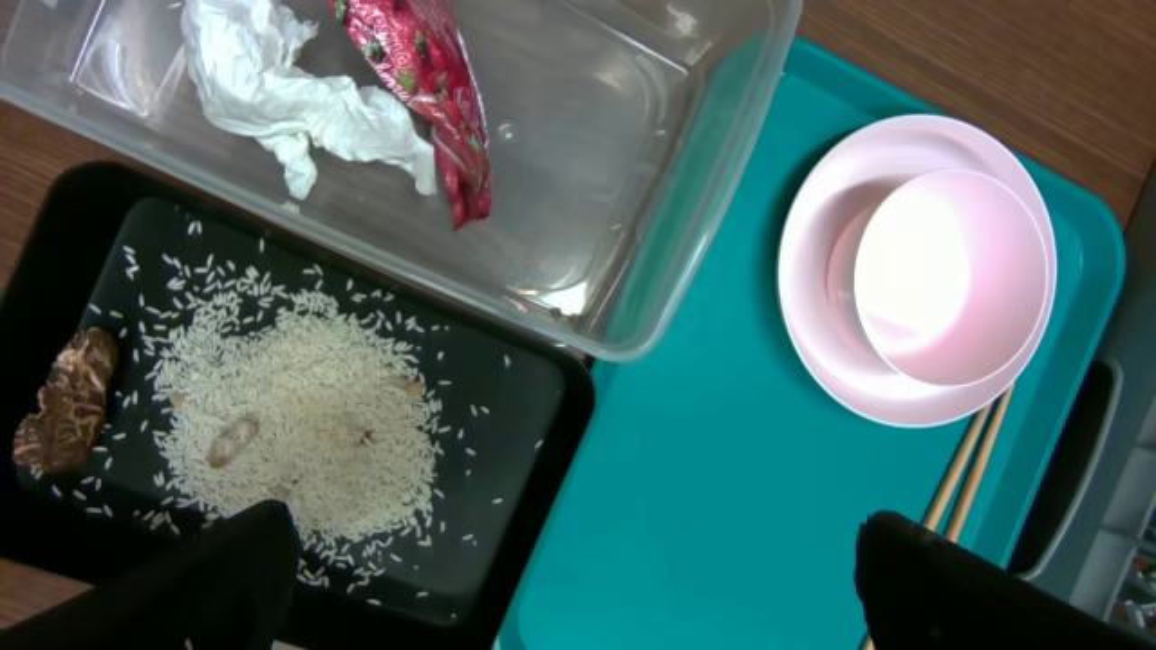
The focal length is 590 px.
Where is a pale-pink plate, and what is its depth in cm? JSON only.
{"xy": [913, 145], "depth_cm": 35.0}
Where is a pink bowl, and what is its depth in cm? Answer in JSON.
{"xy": [952, 259], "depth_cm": 36.2}
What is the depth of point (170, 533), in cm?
31.1
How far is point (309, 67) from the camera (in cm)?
29.9
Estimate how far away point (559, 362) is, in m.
0.336
